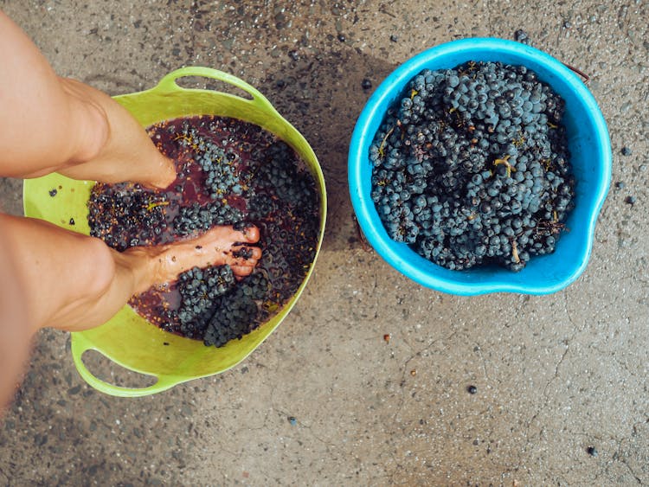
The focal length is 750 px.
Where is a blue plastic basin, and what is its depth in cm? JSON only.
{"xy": [581, 160], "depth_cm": 95.3}
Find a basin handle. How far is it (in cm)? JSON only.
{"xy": [219, 77], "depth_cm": 95.6}
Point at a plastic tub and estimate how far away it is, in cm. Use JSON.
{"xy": [127, 323], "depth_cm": 112.5}
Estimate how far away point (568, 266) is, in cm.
92.5
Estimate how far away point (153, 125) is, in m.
1.131
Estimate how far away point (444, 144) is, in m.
0.919
